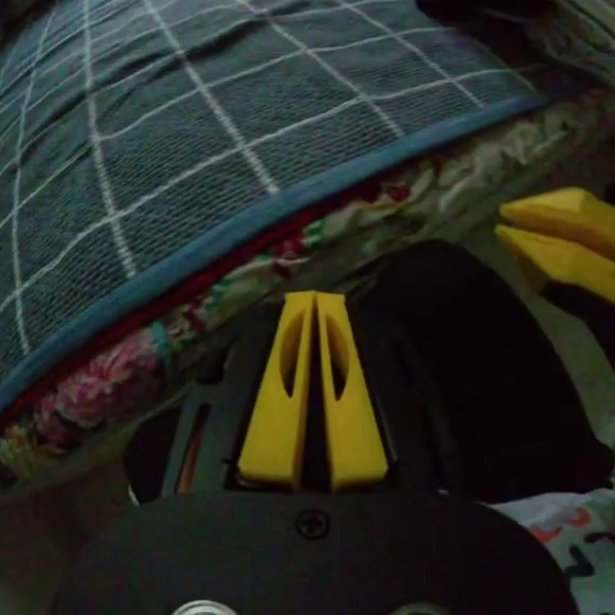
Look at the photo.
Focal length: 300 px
Q: whats closer to the camera the point at (260, 57) or the point at (62, 181)
A: The point at (62, 181).
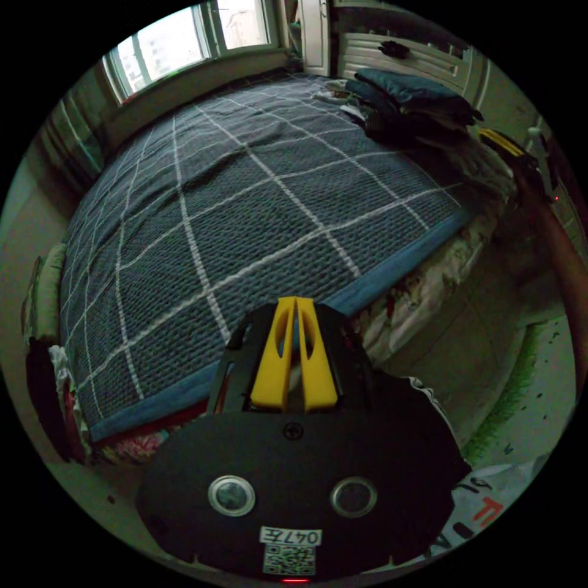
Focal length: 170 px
Q: whats closer to the camera the point at (412, 253) or the point at (380, 173)
A: The point at (412, 253).
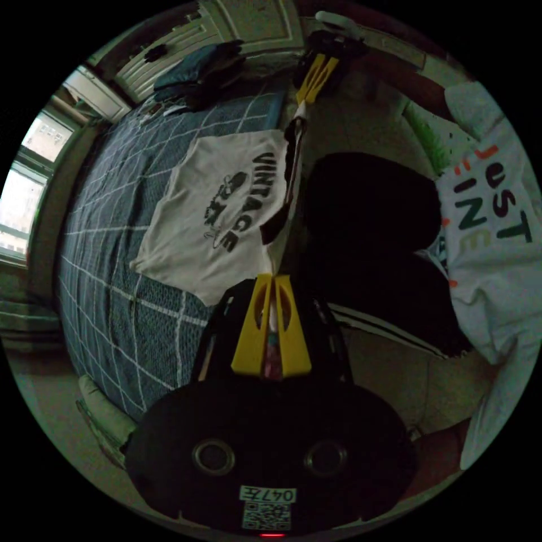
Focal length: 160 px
Q: whats closer to the camera the point at (209, 306) or the point at (165, 150)
A: The point at (209, 306).
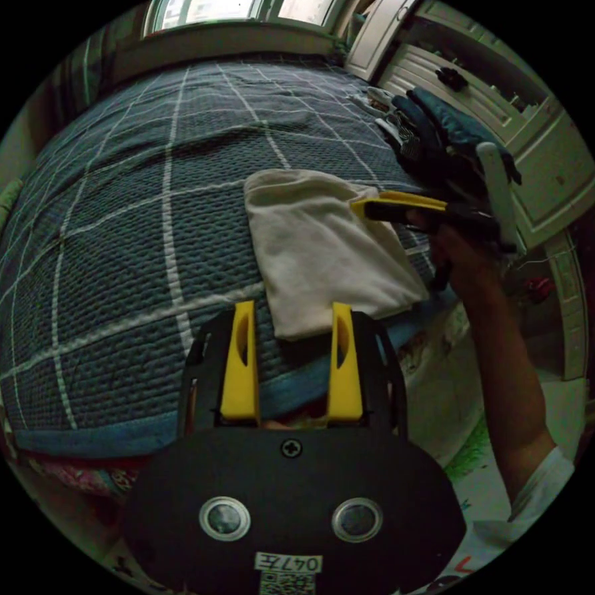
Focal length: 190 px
Q: whats closer to the camera the point at (156, 353) or the point at (174, 163)
A: The point at (156, 353).
